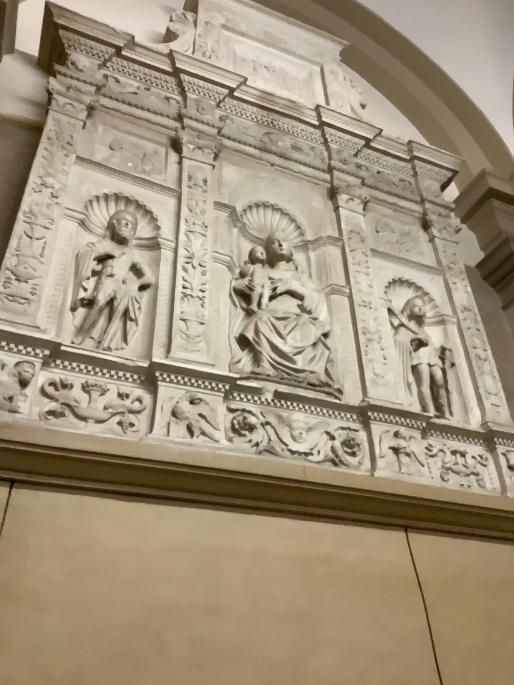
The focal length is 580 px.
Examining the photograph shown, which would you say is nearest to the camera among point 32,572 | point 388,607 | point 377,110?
point 32,572

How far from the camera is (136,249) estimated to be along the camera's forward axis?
86.9 inches

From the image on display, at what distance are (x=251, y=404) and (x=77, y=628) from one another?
2.80 feet

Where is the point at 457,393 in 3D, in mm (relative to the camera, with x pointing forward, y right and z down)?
(2477, 854, 225)

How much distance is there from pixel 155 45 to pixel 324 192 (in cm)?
109

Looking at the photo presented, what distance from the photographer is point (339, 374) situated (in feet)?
7.29

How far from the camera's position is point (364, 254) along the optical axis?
2723mm

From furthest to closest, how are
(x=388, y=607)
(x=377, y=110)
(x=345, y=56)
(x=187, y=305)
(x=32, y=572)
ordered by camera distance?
1. (x=345, y=56)
2. (x=377, y=110)
3. (x=187, y=305)
4. (x=388, y=607)
5. (x=32, y=572)

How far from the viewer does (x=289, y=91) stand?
3229 millimetres

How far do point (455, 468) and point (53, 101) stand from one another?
2.15m

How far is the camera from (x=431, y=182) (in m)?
3.28

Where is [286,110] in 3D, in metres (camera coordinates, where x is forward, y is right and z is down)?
(3.06, 0.15, -1.22)

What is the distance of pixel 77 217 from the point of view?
7.07ft

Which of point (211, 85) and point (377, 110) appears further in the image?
point (377, 110)

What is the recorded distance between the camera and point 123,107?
2607 millimetres

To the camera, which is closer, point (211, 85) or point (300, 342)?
point (300, 342)

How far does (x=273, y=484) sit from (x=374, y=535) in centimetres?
40

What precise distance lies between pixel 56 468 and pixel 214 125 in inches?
75.2

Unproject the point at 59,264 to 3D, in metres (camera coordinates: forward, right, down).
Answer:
(1.99, -0.68, -0.26)

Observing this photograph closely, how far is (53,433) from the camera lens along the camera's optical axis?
1520mm

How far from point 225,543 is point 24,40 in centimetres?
265

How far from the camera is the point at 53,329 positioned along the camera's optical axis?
1.88 meters

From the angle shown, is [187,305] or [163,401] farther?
[187,305]
